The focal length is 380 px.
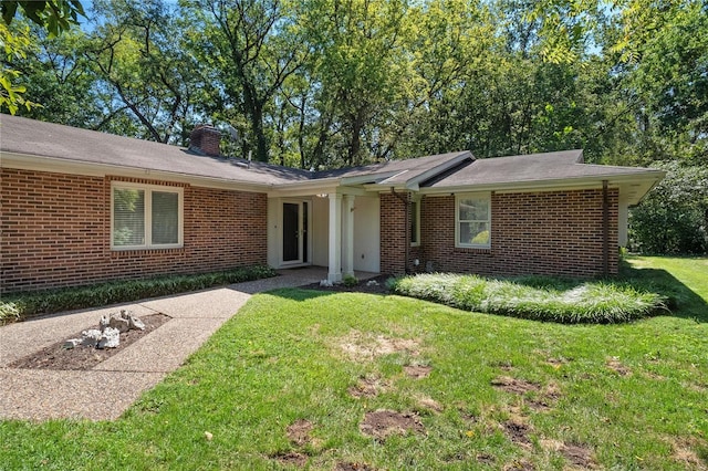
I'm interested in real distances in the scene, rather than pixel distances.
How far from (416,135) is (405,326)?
63.1 ft

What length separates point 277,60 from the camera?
22828 mm

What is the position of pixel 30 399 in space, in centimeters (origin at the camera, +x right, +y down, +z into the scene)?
(-297, 151, 348)

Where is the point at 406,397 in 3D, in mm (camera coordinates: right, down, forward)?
(498, 1534, 3598)

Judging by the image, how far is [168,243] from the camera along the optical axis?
8.98m

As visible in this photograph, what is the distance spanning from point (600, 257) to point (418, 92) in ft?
56.7

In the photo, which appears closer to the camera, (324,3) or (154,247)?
(154,247)

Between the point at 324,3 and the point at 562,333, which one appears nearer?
the point at 562,333

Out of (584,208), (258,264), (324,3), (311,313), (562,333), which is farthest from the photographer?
(324,3)

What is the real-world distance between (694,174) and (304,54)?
66.0 ft

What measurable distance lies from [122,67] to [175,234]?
18.2 m

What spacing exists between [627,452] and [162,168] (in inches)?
349

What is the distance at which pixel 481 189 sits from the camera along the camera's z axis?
9.60 meters

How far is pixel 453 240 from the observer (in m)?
10.7

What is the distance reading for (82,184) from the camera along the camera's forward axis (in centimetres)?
753

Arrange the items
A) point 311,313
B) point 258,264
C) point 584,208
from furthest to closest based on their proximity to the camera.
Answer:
point 258,264, point 584,208, point 311,313

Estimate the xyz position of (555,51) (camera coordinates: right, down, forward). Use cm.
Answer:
(241, -220, 454)

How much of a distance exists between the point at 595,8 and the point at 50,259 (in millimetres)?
9533

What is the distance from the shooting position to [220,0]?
21172 millimetres

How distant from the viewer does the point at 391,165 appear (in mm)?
13992

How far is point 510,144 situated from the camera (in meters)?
23.1

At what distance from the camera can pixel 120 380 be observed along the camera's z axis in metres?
3.89

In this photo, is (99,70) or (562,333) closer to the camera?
(562,333)
